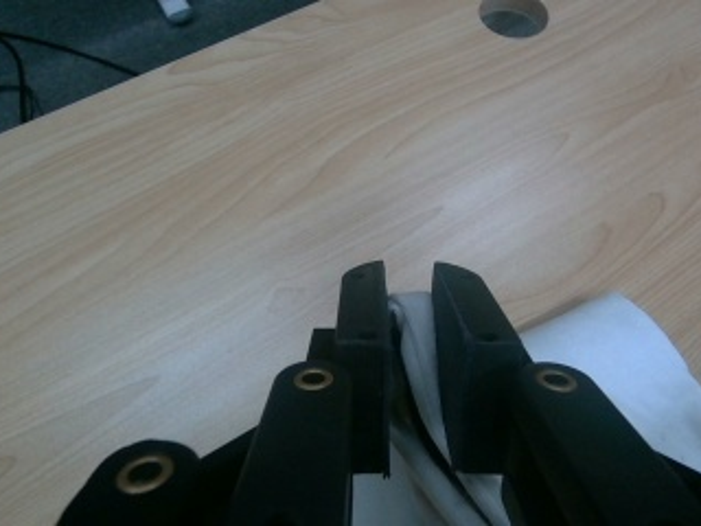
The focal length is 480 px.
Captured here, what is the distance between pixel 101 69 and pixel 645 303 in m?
1.432

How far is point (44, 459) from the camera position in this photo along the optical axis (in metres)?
0.224

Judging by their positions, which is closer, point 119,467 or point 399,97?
point 119,467

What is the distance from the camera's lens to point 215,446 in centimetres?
22.4

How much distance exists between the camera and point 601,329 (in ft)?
0.743

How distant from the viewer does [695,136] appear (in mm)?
289

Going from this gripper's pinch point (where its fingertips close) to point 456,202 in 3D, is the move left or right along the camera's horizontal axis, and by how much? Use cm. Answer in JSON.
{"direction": "right", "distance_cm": 4.9}

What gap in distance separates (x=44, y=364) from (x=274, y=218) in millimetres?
140

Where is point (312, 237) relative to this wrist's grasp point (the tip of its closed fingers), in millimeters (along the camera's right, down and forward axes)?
(-34, -21, 155)

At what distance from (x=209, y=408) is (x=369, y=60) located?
24.2 cm

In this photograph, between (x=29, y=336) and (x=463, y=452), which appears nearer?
(x=463, y=452)

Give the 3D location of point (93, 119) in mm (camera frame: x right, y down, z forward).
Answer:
(-166, -93, 307)

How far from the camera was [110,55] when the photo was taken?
1.301 meters

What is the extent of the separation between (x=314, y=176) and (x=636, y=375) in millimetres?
198

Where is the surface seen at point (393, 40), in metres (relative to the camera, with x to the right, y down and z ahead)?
(0.030, -0.155, 0.329)

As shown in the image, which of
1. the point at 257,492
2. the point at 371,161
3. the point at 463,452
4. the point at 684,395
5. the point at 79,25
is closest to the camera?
the point at 257,492

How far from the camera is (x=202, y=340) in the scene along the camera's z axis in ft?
0.805

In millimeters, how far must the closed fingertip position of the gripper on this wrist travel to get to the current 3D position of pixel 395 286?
143

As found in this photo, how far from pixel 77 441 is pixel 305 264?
14.0 centimetres

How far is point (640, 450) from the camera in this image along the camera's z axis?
0.054m

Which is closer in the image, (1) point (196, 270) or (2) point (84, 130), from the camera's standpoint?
(1) point (196, 270)

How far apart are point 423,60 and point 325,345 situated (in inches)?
11.21

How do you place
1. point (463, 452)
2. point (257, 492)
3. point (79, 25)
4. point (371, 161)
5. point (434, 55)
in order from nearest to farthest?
point (257, 492)
point (463, 452)
point (371, 161)
point (434, 55)
point (79, 25)

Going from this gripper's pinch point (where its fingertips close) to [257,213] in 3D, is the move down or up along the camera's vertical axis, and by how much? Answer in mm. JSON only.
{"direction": "up", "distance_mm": 35}

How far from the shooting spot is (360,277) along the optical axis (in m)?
0.104

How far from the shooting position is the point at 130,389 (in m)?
0.236

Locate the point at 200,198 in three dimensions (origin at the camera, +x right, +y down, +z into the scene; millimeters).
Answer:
(-88, -38, 280)
